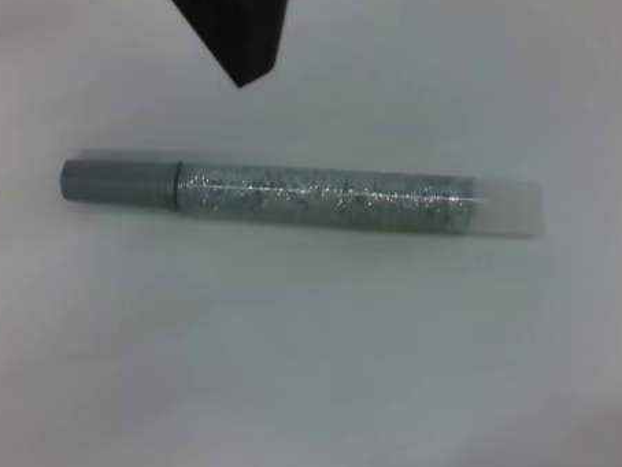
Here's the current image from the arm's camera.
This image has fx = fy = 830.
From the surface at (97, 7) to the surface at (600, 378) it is 18.6cm.
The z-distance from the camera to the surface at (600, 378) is 21.3cm.
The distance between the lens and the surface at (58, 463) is 22.0cm.
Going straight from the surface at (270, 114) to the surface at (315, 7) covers 3.9cm.
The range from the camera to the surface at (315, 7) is 25.7cm.
